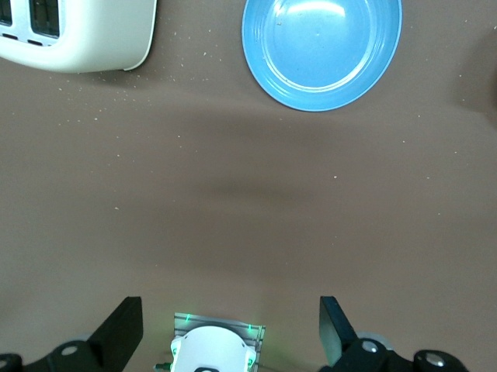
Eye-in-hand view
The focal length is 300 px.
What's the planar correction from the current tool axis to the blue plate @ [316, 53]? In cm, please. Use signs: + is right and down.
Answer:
9.8, -22.4
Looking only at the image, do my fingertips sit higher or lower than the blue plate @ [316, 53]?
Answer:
lower
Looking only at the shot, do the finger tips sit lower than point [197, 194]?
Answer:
yes
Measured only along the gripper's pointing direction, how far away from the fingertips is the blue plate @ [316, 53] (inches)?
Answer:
10.2
